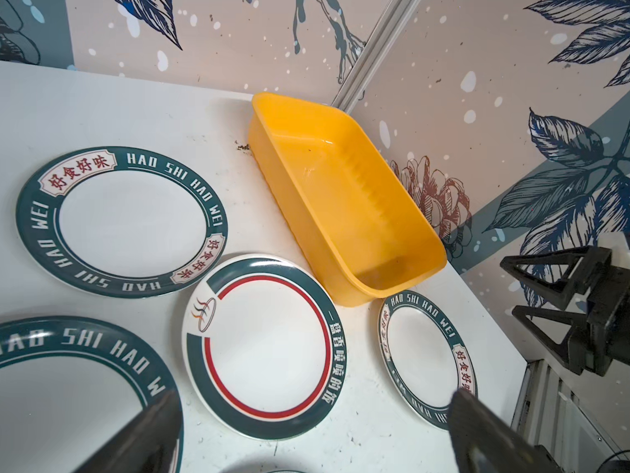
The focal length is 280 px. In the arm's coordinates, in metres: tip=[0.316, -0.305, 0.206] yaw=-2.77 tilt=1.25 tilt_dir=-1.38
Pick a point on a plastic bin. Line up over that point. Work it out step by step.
Plastic bin: pixel (368, 240)
Where the gripper would land: (193, 468)
Error right in the image: about 0.214 m
Error up in the image: about 0.307 m
Image right, in the arm's axes = (cos(yaw), sin(yaw)) = (cos(-2.77), sin(-2.77)) = (-0.932, -0.363)
Image up, in the arm's axes = (-sin(yaw), cos(yaw)) = (0.363, -0.932)
Move = error right * image right + error up * image up = 0.214 * (-0.932, -0.363) + 0.307 * (0.363, -0.932) = (-0.088, -0.364) m
Target = tip + move = (0.316, -0.305) + (-0.088, -0.364) = (0.228, -0.669) m
Distance to move = sqrt((-0.088)^2 + (-0.364)^2) = 0.374 m
Lined up before moving (within 0.02 m)? 0.374 >= 0.02, so no
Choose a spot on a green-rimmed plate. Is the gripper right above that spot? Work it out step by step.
Green-rimmed plate: pixel (423, 349)
Where the gripper would land: (193, 468)
Error right in the image: about 0.296 m
Error up in the image: about 0.145 m
Image right, in the arm's axes = (cos(yaw), sin(yaw)) = (cos(-2.77), sin(-2.77)) = (-0.932, -0.363)
Image up, in the arm's axes = (-sin(yaw), cos(yaw)) = (0.363, -0.932)
Move = error right * image right + error up * image up = 0.296 * (-0.932, -0.363) + 0.145 * (0.363, -0.932) = (-0.223, -0.243) m
Target = tip + move = (0.316, -0.305) + (-0.223, -0.243) = (0.093, -0.548) m
Distance to move = sqrt((-0.223)^2 + (-0.243)^2) = 0.330 m
Lined up (within 0.02 m)? 0.330 >= 0.02, so no
